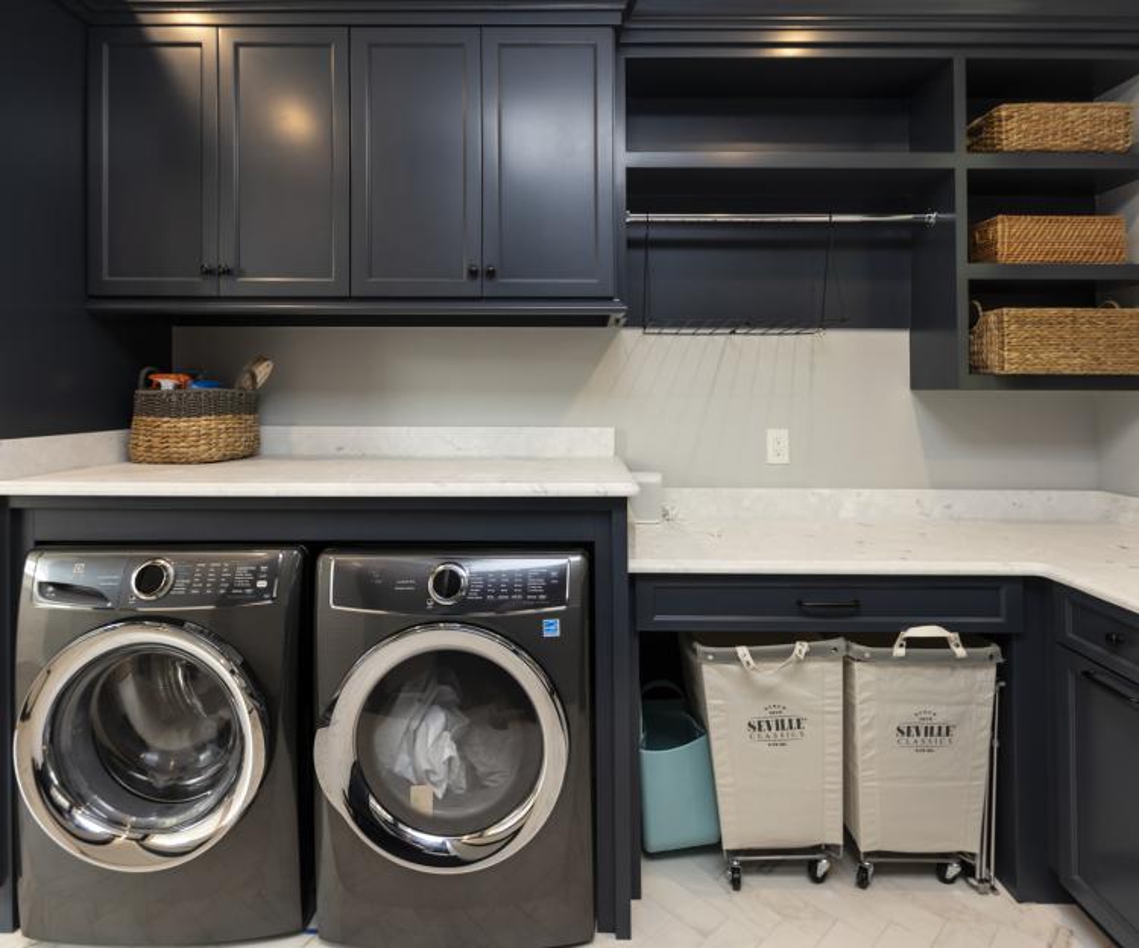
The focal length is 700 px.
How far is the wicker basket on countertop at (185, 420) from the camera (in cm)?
196.2
